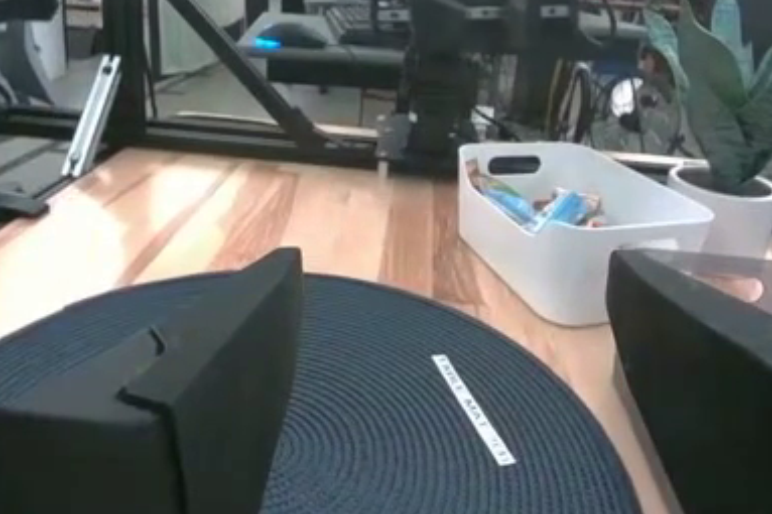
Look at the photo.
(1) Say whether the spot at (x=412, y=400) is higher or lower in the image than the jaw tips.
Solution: Lower.
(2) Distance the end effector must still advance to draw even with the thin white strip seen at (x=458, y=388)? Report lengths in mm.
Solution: 224 millimeters.
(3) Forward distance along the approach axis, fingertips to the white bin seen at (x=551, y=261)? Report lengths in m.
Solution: 0.318 meters.
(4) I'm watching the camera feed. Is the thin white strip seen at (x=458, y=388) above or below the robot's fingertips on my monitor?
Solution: Below.
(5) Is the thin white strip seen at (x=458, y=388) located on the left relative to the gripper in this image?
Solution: No.
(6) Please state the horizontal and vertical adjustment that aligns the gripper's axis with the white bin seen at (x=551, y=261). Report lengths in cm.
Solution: Right: 10.0 centimeters, then down: 17.5 centimeters.
